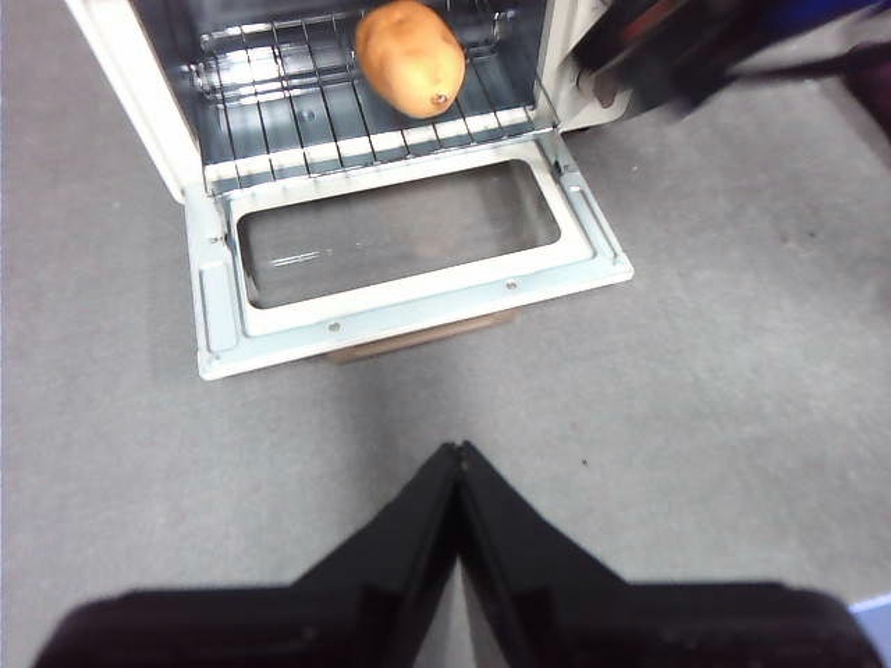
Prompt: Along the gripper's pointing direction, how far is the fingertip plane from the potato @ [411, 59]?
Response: ~34.0 cm.

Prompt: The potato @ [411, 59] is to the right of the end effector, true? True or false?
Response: False.

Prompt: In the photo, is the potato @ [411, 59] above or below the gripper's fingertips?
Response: Above.

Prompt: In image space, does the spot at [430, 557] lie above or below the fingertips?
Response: Below.

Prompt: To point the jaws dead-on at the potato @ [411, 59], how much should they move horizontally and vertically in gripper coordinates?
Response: 3.0 cm to the left, then 9.4 cm up.

